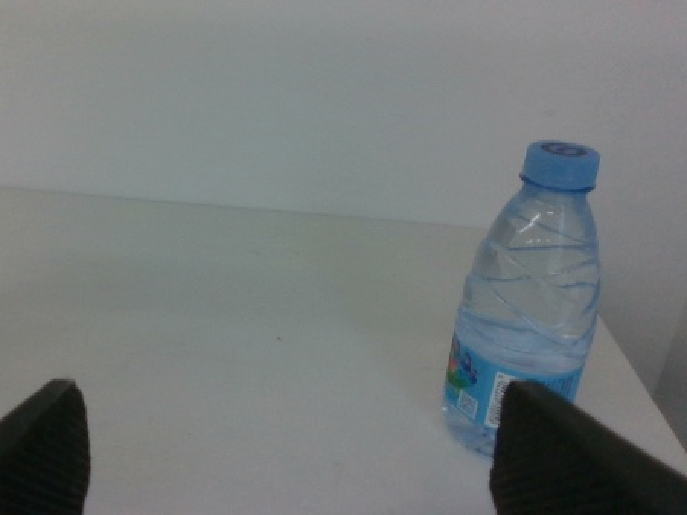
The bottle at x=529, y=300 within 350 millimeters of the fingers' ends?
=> yes
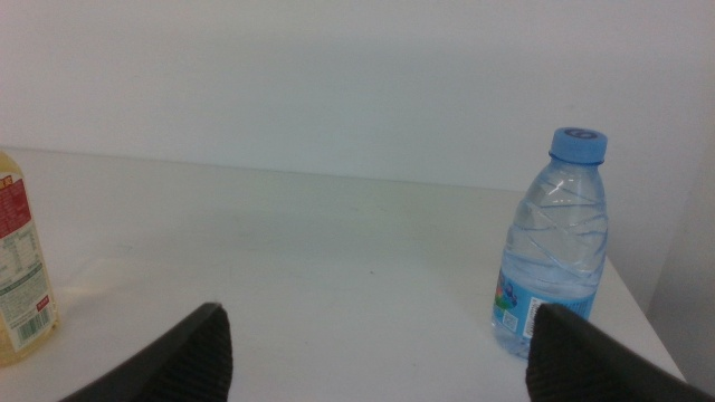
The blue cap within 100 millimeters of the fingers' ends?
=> no
